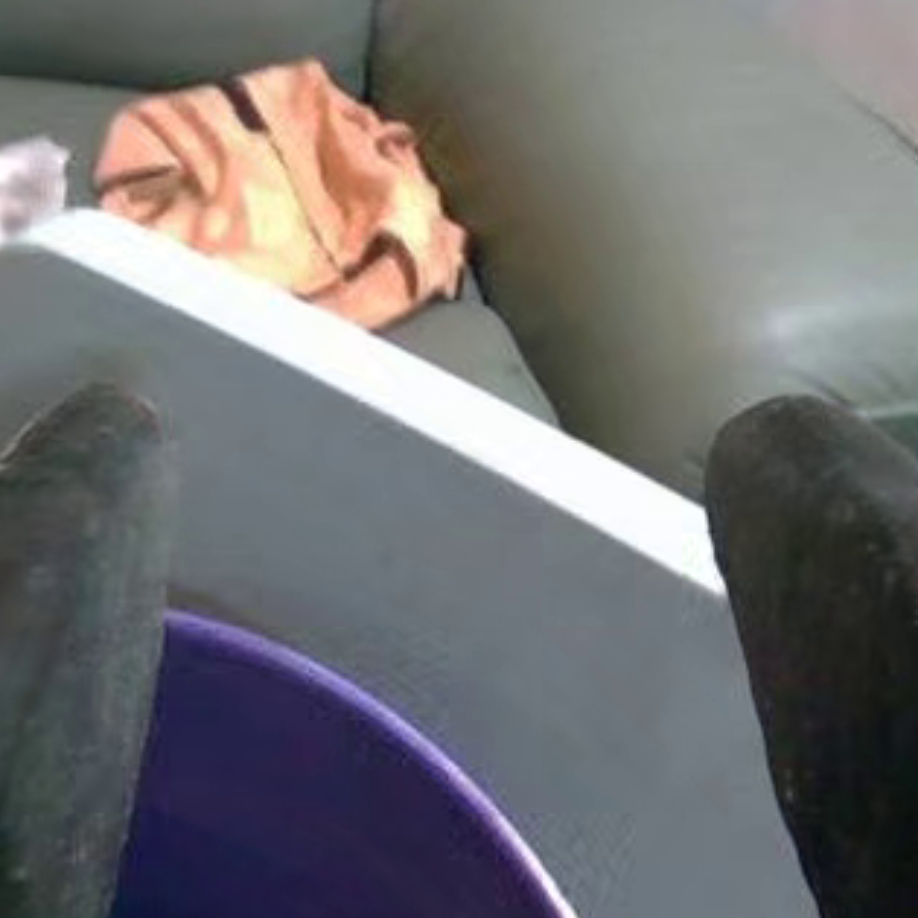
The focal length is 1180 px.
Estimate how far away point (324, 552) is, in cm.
36.6
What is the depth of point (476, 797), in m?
0.30
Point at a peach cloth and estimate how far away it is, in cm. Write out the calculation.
Position in the image: (307, 190)
Opposite edges: (138, 103), (462, 248)
Apparent size = √((462 - 138)² + (248 - 103)²) = 355 px
Actual size ≈ 23.5 cm
Distance = focal length · actual size / apparent size = 1180 · 23.5 / 355 = 78.1 cm
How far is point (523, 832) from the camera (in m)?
0.37
